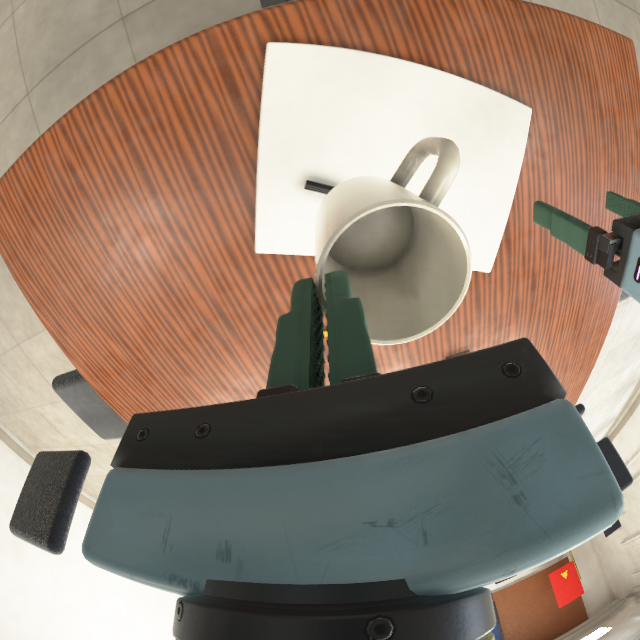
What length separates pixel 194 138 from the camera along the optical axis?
1.289 feet

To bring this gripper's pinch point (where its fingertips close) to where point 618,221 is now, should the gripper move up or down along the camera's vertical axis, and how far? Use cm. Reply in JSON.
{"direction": "up", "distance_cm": 5.3}

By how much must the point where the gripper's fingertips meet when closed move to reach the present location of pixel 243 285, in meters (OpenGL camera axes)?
(-0.146, 0.051, -0.402)

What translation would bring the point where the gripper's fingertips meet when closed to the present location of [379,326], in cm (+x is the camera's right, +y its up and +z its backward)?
(3.3, -1.8, -2.1)

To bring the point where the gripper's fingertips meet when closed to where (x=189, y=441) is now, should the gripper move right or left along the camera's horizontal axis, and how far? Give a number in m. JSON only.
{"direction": "left", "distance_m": 0.033}

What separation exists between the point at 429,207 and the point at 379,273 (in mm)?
104

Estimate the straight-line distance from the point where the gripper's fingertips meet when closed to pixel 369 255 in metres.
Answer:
0.085

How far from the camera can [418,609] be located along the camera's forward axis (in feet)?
0.080

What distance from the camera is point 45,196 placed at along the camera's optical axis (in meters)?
0.389

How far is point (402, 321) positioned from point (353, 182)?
0.091 meters

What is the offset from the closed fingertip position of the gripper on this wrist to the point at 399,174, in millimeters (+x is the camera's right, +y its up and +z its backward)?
(48, 77, -18)

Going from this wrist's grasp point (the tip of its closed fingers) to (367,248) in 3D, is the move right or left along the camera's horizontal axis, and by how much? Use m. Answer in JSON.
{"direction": "right", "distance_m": 0.033}

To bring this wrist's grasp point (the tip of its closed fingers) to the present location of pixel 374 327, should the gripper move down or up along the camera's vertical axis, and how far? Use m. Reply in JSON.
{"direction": "down", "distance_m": 0.019}

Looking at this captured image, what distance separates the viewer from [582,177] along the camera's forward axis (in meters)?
0.448

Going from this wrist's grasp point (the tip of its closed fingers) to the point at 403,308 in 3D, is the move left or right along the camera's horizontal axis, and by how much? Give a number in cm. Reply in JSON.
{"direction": "right", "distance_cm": 5.0}

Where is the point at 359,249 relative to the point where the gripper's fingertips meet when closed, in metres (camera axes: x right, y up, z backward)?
(0.027, 0.038, -0.066)

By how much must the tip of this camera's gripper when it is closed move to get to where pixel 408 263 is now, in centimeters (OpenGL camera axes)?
(6.2, 2.6, -5.7)

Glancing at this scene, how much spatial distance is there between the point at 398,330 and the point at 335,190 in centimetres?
9.7

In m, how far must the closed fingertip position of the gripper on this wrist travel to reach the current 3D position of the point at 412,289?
0.070

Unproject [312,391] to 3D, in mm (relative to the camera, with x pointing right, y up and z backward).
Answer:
(-2, -16, -67)
